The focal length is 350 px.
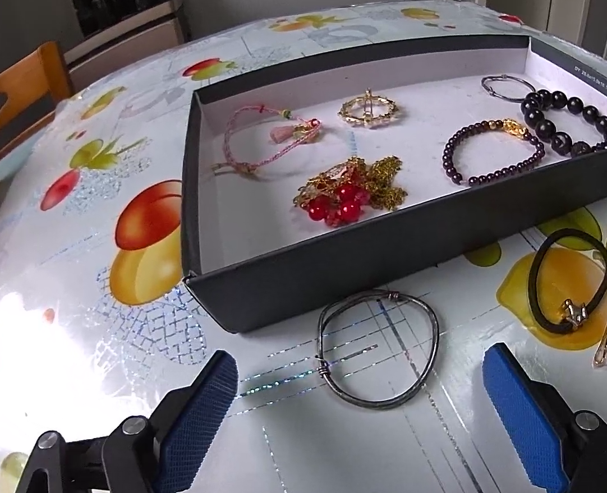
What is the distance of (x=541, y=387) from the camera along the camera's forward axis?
71 millimetres

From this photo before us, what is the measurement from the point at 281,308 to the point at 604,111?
0.894 ft

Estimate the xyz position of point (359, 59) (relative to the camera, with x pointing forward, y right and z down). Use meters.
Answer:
(0.224, 0.036, -0.137)

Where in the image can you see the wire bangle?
[377,349]

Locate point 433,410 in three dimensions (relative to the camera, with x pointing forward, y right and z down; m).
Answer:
(0.101, 0.042, 0.056)

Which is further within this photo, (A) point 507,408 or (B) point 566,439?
(A) point 507,408

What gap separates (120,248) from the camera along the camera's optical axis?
0.19 meters

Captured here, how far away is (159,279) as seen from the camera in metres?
0.17

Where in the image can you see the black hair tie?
(569,276)

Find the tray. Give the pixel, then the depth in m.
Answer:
(361, 276), 0.126 m

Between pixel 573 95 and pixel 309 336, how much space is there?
0.923ft

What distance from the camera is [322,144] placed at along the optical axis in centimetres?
20.5

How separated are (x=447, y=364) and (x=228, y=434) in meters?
0.08

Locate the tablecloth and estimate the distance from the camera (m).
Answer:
[304, 478], 0.096 m

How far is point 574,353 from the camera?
9.8 centimetres

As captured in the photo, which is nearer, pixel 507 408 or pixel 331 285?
pixel 507 408

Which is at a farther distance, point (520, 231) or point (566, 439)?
point (520, 231)

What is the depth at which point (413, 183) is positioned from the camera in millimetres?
169

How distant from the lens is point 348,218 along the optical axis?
0.16 meters

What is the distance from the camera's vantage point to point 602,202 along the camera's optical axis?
0.460 feet

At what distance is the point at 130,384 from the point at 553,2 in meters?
2.63
